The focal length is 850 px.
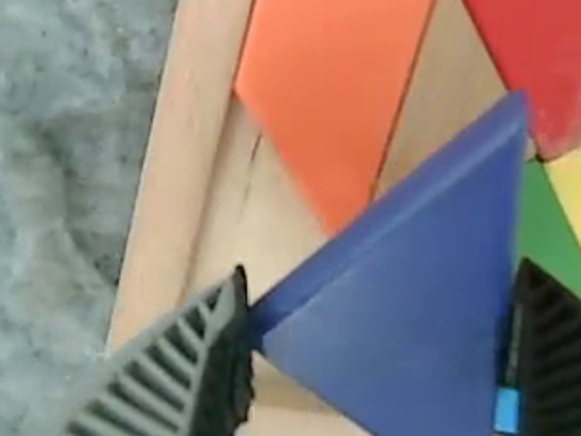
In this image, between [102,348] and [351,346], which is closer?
[351,346]

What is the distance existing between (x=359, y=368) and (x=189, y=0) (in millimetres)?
59

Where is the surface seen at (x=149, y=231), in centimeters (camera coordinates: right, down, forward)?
(-2.3, 0.2, 14.0)

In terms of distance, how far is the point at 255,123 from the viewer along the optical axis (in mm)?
137

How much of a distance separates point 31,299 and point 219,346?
0.05 m

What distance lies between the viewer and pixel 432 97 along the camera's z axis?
13.3cm

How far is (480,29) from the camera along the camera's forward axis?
0.427 feet

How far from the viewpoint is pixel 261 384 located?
152 mm

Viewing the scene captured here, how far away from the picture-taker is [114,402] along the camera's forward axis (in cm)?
9.9

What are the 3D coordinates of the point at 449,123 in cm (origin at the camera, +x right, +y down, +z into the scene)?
(2.6, -1.5, 13.5)

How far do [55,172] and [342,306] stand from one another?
5.5 cm

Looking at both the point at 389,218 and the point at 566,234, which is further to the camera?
the point at 566,234

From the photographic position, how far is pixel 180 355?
0.357 ft

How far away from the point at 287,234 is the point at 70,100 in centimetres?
4.1

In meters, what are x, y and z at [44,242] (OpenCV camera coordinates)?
(-0.041, 0.004, 0.146)

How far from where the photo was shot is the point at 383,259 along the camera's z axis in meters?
0.11

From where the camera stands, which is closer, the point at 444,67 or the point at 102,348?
the point at 444,67

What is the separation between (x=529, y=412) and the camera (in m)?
0.10

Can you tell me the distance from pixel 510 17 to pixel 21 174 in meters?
0.08

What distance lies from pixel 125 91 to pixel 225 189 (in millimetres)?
22

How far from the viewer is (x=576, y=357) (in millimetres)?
103
